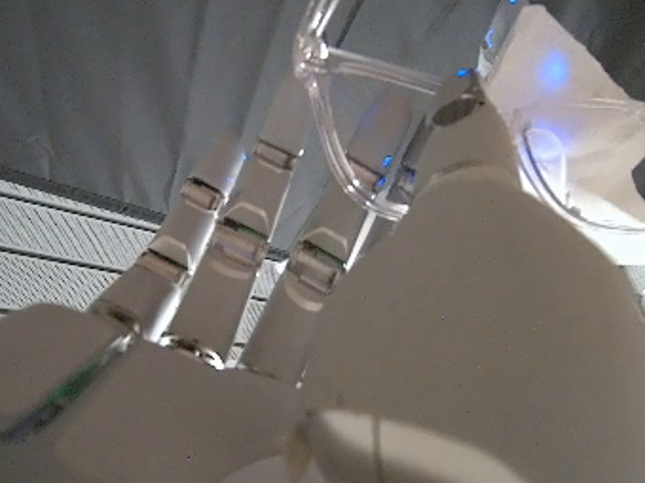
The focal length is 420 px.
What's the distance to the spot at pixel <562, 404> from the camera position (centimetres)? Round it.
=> 5 cm, roughly.
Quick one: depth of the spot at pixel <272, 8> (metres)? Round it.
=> I'd say 0.54 m.
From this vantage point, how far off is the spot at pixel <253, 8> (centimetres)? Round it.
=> It's roughly 53 cm from the lens.
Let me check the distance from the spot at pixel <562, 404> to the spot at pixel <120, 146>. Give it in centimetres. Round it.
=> ~74 cm
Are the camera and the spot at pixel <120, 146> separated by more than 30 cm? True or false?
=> True
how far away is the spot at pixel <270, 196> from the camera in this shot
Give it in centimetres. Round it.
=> Looks like 13 cm.
